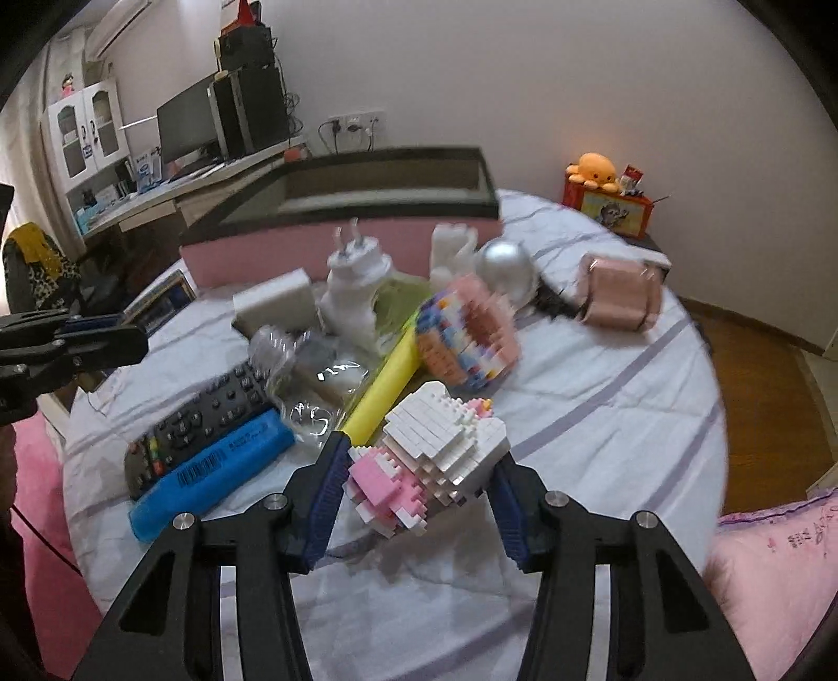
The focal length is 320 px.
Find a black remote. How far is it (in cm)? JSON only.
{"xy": [199, 425], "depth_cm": 14.0}
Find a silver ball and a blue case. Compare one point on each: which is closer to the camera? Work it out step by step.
Silver ball: at (508, 267), depth ≈ 17.7 cm
Blue case: at (210, 472), depth ≈ 11.8 cm
Compare the depths: 11.8 < 17.7
Closer to the camera: blue case
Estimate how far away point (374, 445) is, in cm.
13.7
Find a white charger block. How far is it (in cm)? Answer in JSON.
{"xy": [278, 304], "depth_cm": 17.9}
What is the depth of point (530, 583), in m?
0.090
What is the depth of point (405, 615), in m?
0.087
